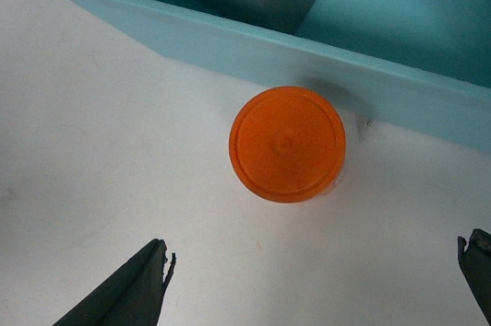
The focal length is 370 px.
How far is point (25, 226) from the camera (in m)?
0.25
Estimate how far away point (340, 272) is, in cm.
20.9
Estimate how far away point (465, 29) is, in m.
0.21
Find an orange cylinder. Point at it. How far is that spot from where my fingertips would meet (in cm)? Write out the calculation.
Where the fingertips would meet: at (299, 242), depth ≈ 10.0 cm
Orange cylinder: at (286, 144), depth ≈ 14.1 cm
Forward = object depth - fingertip depth = 14.1 - 10.0 = 4.1 cm
Right of the fingertips ≈ -0.2 cm
Down from the fingertips ≈ -2.9 cm
Straight-line distance = √(forward² + right² + down²) = √(4.1² + (-0.2)² + (-2.9)²) = 5.0 cm
